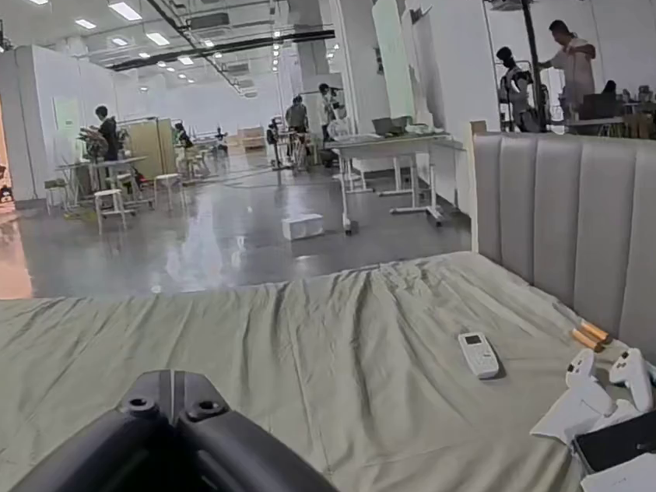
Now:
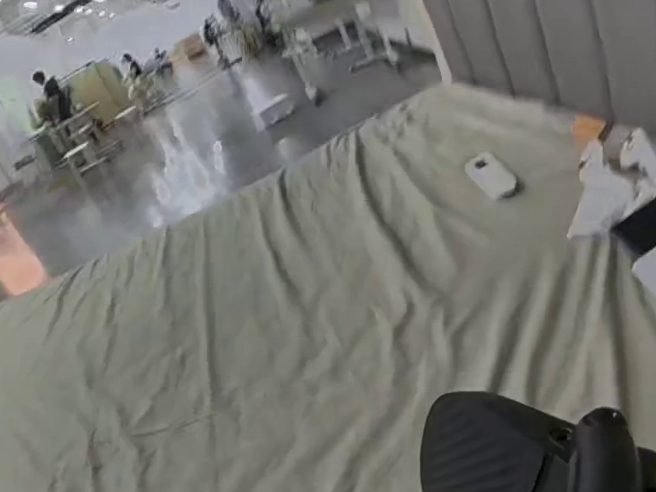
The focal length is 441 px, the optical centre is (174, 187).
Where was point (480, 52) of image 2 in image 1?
[513, 232]
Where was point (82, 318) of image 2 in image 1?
[42, 343]
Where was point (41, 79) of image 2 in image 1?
[103, 114]
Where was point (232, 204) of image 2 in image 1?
[228, 296]
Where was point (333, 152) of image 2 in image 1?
[340, 282]
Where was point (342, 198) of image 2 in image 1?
[329, 328]
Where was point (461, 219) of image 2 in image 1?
[433, 385]
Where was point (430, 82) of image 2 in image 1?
[460, 247]
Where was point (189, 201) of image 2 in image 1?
[193, 281]
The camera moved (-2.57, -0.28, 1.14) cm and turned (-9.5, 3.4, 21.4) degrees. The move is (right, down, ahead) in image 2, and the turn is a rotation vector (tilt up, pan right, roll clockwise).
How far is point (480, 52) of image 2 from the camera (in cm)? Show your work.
Match in image 1: (513, 232)
Lens distortion: too large to triangulate
Depth by eye ≈ 89.8 cm
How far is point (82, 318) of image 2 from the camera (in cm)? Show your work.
Match in image 1: (42, 343)
Lens distortion: too large to triangulate
Depth by eye ≈ 103.2 cm
